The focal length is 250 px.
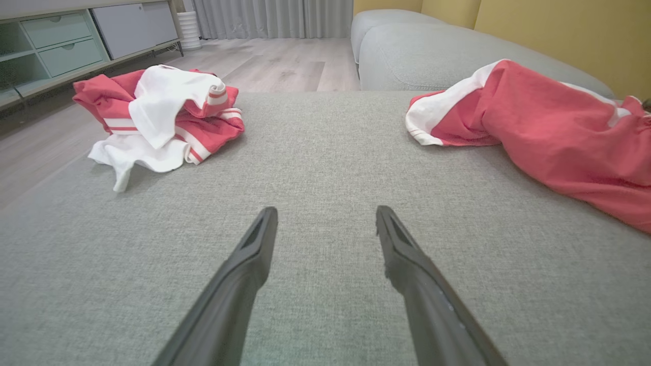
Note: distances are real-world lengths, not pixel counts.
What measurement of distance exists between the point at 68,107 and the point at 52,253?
6.413ft

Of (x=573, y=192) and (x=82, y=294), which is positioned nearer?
(x=82, y=294)

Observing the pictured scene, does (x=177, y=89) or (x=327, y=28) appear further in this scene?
(x=327, y=28)

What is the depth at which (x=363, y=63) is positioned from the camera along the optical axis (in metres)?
1.206

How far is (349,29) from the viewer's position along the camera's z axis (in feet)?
10.333

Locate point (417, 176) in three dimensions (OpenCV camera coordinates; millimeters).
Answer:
(75, -15, 203)

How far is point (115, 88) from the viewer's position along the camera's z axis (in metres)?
0.269

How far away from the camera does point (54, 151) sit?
1.022 metres

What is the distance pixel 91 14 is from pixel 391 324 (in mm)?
2386

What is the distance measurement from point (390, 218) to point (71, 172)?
322 millimetres

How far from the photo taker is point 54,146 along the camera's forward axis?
1055 mm

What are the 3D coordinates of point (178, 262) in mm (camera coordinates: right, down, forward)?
(-93, 43, 155)

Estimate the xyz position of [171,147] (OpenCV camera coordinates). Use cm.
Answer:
(-14.8, -4.6, 23.5)

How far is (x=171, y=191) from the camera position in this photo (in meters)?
0.202

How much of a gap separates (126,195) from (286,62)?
2289 mm

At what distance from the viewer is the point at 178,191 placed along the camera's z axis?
0.663 feet

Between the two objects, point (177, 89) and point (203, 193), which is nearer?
point (203, 193)

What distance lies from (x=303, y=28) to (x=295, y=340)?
380.0cm

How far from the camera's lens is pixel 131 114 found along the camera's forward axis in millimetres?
246

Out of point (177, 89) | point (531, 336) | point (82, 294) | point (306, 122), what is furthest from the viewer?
point (306, 122)

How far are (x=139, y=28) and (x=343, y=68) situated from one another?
64.34 inches

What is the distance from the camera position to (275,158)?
8.99 inches

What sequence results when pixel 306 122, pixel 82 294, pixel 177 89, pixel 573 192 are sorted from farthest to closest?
pixel 306 122, pixel 177 89, pixel 573 192, pixel 82 294
